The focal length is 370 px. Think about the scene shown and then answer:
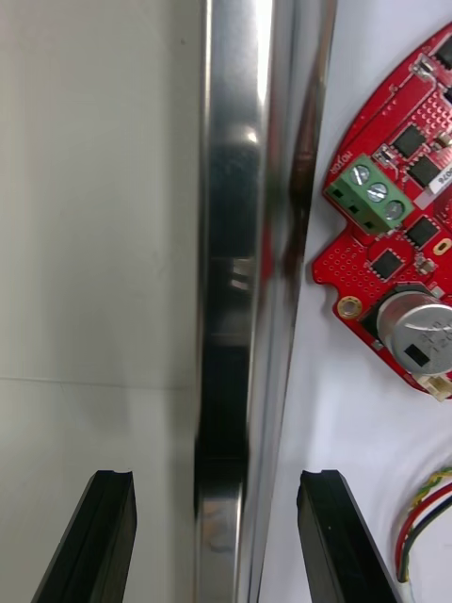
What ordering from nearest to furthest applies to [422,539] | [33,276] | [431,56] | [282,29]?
[282,29]
[431,56]
[33,276]
[422,539]

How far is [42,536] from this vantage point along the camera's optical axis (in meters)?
0.13

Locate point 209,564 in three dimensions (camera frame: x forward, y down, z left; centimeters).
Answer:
(9.0, 6.5, 0.2)

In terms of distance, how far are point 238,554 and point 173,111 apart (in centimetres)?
10.7

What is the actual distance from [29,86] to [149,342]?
7.0cm

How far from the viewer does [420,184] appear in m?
0.08

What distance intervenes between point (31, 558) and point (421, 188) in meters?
0.17

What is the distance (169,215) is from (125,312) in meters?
0.03

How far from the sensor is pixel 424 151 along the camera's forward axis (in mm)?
83

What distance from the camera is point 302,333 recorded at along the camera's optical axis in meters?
0.10

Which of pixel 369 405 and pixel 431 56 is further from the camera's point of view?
pixel 369 405

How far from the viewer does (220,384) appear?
0.07 m

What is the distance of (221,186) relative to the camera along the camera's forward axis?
0.201ft

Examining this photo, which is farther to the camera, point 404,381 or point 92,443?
point 92,443

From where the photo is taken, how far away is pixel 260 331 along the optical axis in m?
0.07

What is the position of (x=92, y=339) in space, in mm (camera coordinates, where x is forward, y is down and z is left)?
(106, 11, 36)

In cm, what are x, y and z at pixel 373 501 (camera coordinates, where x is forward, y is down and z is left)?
(12.0, 6.6, -5.1)

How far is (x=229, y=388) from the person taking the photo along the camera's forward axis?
0.241ft

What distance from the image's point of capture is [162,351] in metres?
0.11

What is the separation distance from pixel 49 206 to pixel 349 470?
0.12m

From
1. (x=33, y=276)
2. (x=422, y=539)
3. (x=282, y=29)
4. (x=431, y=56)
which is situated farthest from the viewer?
(x=422, y=539)

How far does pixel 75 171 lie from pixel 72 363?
0.177 feet

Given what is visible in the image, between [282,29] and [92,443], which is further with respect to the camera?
[92,443]
